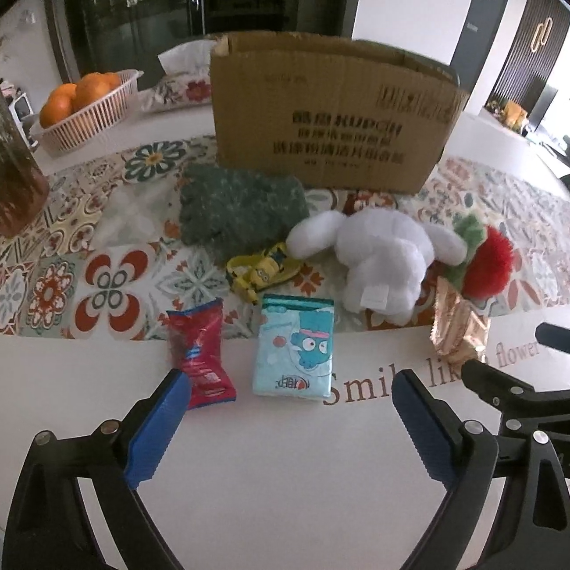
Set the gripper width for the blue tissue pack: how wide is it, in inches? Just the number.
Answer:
1.9
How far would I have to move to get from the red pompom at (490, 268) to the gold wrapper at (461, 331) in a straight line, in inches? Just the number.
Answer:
2.9
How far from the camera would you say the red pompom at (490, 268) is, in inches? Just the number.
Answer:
7.7
